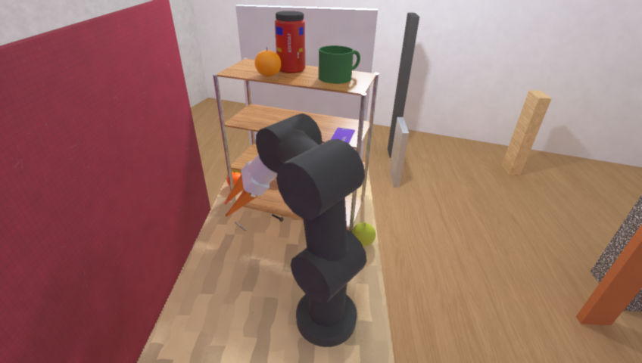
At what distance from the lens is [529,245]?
233.6cm

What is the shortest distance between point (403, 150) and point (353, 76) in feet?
5.88

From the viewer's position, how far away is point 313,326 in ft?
2.59

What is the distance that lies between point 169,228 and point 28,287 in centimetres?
57.6

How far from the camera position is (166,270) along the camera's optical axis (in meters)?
1.22

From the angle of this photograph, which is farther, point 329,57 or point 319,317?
point 329,57

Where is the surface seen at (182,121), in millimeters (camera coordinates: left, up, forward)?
(517, 224, 1298)

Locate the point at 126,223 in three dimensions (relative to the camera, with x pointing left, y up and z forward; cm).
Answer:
(53.9, -11.6, 96.3)

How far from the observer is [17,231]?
24.59 inches

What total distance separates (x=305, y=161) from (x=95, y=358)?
0.76m

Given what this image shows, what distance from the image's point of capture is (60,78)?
70.9cm

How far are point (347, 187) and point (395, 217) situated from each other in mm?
2016

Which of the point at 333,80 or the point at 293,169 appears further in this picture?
the point at 333,80

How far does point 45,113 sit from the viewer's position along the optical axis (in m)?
0.68

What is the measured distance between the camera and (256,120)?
1.06 m

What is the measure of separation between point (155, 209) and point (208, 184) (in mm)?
1753

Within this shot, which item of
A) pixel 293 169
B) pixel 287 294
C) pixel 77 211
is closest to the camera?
pixel 293 169

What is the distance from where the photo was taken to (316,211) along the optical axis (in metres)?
0.58

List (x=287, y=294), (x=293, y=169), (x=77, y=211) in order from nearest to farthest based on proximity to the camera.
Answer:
1. (x=293, y=169)
2. (x=77, y=211)
3. (x=287, y=294)

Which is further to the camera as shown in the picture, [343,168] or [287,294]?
[287,294]

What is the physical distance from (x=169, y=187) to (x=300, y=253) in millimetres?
724

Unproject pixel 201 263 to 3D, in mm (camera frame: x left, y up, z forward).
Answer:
(338, -231, 981)

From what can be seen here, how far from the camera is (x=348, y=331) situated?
0.78 meters
